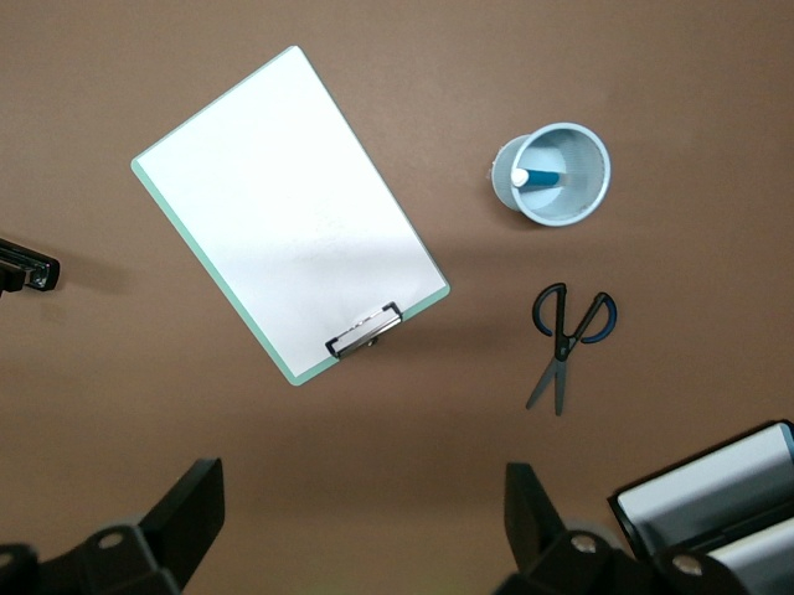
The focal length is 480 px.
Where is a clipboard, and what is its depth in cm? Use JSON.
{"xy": [268, 185], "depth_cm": 52.0}
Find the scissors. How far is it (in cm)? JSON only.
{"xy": [563, 341], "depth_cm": 56.2}
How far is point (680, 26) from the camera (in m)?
0.486
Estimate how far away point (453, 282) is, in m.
0.548
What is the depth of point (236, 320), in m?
0.557
